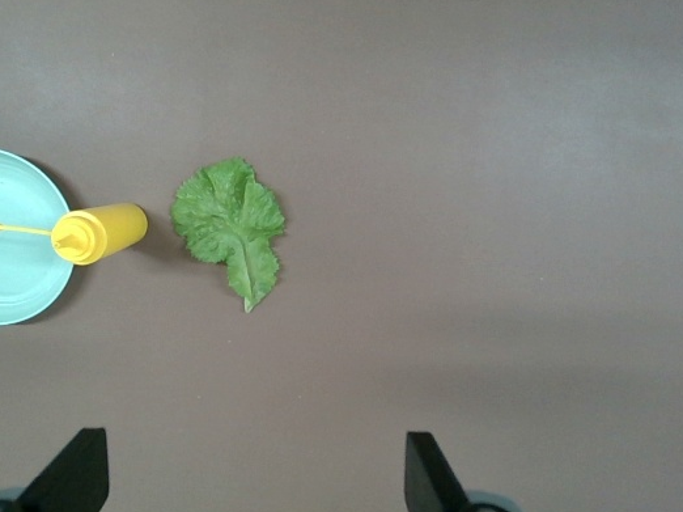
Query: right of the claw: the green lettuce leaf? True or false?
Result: false
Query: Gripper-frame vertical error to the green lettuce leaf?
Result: up 0.060 m
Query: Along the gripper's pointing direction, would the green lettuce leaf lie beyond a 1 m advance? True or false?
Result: false
